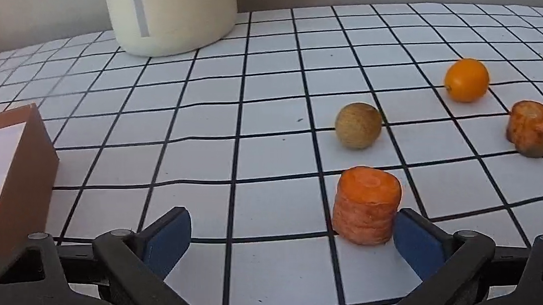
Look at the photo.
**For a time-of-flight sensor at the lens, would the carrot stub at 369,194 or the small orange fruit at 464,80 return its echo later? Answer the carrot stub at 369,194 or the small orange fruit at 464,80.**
the small orange fruit

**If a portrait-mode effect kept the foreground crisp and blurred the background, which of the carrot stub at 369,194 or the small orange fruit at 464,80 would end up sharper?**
the carrot stub

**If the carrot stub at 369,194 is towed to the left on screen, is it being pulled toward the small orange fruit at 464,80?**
no

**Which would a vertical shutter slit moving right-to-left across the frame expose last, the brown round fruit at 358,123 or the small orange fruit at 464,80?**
the brown round fruit

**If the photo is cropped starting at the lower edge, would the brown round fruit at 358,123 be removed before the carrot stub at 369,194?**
no

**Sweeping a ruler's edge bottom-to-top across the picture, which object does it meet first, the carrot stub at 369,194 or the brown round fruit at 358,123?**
the carrot stub

